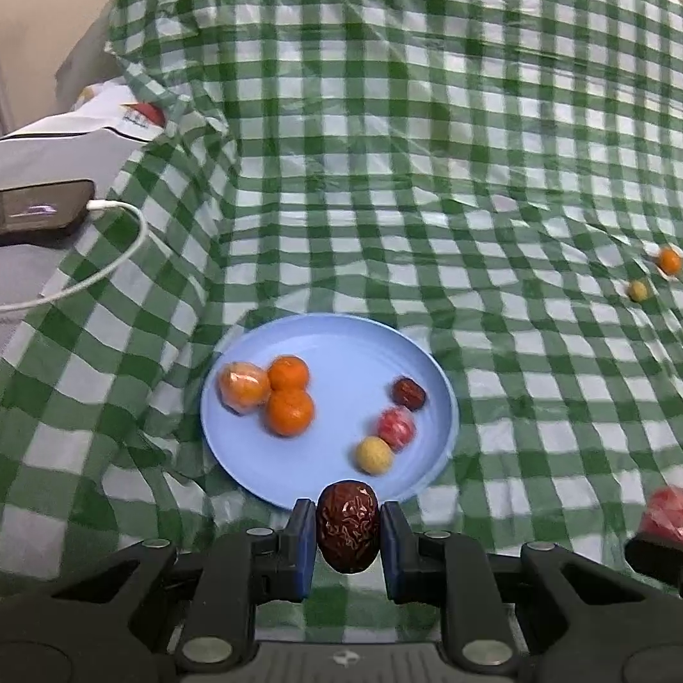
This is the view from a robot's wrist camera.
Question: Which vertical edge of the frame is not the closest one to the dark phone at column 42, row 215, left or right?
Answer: right

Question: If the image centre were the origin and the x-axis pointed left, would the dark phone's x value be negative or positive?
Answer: positive

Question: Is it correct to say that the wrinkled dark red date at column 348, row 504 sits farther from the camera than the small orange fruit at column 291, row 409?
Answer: no

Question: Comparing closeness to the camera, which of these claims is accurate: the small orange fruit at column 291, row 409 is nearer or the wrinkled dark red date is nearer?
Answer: the wrinkled dark red date is nearer

